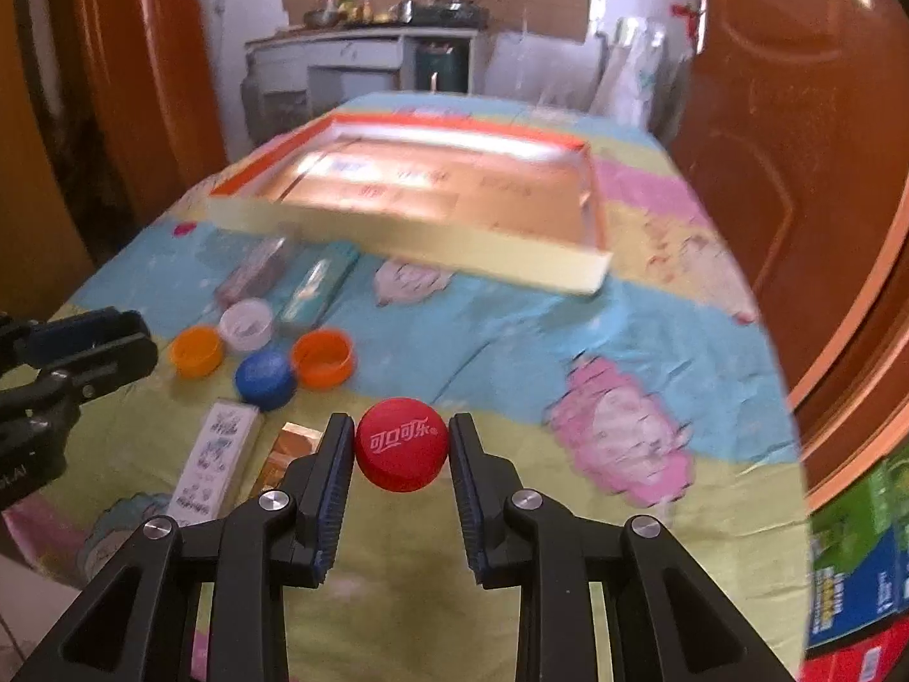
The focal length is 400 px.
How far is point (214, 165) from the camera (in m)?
0.388
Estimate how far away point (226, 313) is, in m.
0.208
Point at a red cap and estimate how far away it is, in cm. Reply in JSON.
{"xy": [402, 452], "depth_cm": 10.8}
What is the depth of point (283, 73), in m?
1.673
